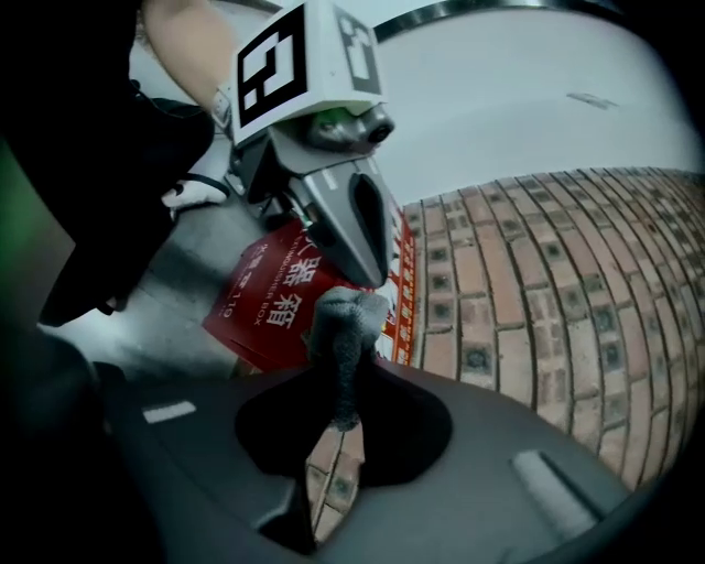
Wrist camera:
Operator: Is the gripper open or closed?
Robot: Closed on a grey item
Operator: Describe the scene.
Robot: A fisheye view looks past dark gripper jaws holding a grey, fabric-like item. Behind it are a red box with white writing and a wall that is brick below and pale above. At the upper left, a person in dark clothing is next to another gripper device with black and white markers on it.
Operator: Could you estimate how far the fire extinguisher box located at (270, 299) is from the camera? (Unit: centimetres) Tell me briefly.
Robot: 24.3 cm.
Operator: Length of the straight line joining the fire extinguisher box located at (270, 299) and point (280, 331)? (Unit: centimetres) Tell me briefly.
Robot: roughly 7.7 cm
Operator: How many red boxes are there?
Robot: There is one red box.
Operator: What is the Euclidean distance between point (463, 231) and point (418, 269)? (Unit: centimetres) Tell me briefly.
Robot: approx 14.6 cm
